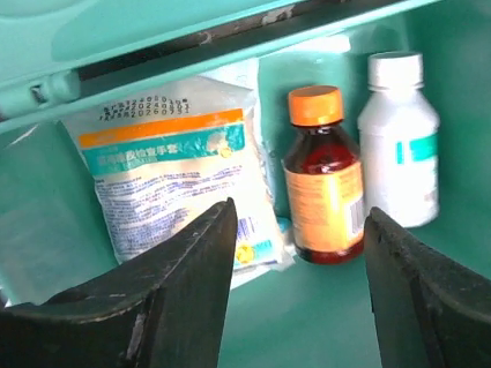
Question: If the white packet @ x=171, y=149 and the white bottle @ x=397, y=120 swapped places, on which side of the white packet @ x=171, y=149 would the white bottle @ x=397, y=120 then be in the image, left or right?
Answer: Left.

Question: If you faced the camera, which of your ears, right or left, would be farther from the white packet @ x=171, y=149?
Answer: Left.

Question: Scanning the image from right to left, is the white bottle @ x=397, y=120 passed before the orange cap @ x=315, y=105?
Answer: Yes.

